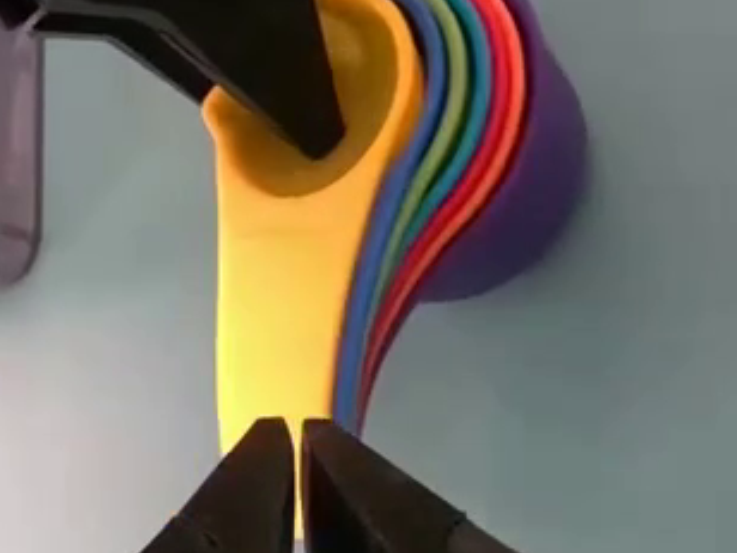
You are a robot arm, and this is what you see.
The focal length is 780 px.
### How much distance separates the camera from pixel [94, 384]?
0.306 m.

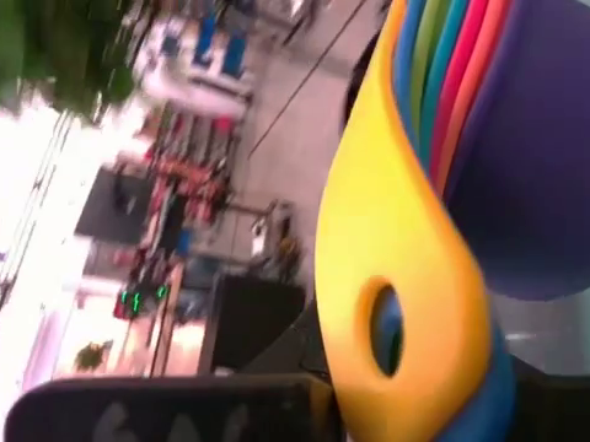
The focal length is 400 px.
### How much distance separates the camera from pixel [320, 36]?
3.742 m.

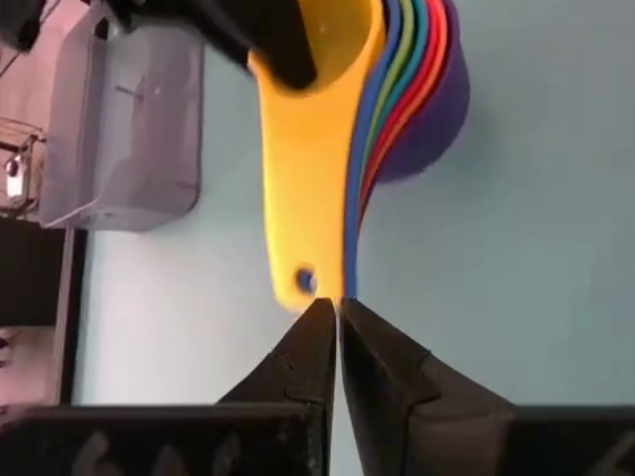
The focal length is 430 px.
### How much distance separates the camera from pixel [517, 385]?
0.191 m.

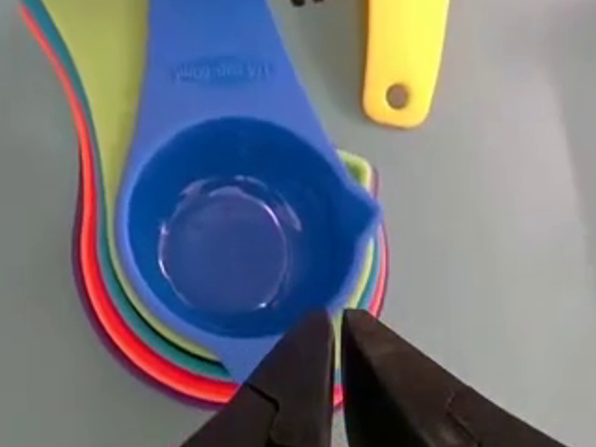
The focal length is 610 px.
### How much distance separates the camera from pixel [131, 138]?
0.146 m.

